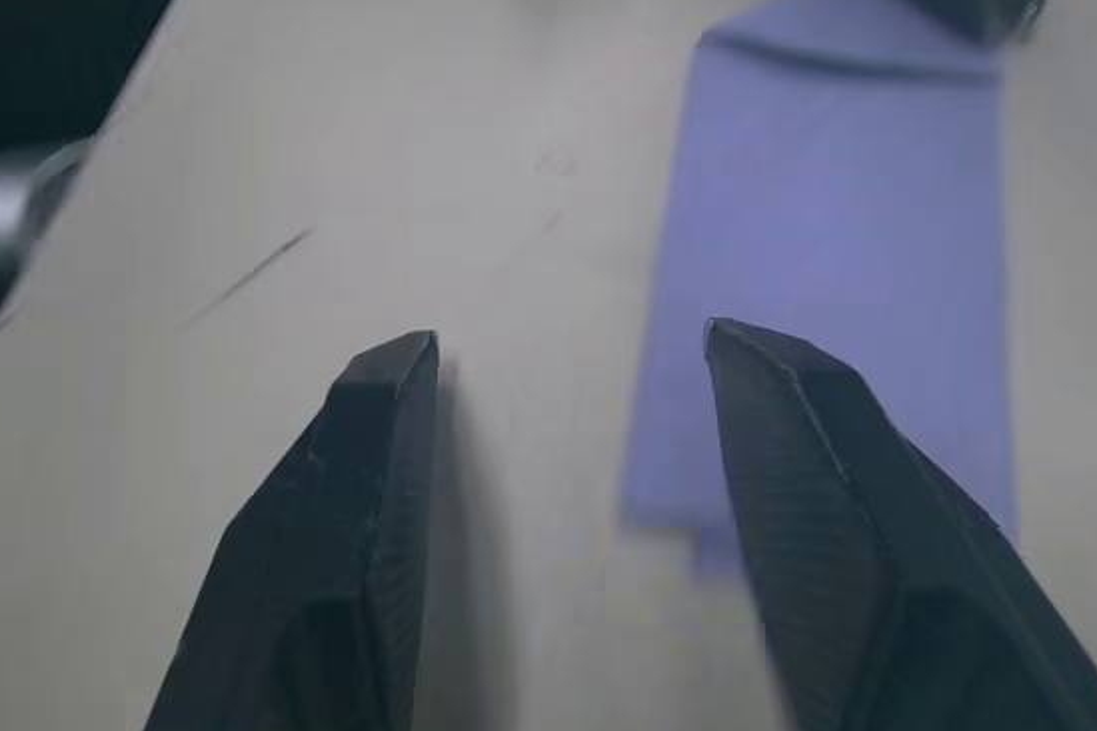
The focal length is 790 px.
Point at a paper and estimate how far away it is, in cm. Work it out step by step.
Pixel: (836, 212)
Edge pixels: (656, 273), (1003, 261)
Span in the image = √((1003 − 656)² + (273 − 261)²) = 347 px
Actual span ≈ 5.0 cm
Depth = focal length × actual span / span in the image = 790 × 5.0 / 347 = 11.4 cm
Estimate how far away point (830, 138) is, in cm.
12.4
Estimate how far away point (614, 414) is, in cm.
10.4
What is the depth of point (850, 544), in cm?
6.4
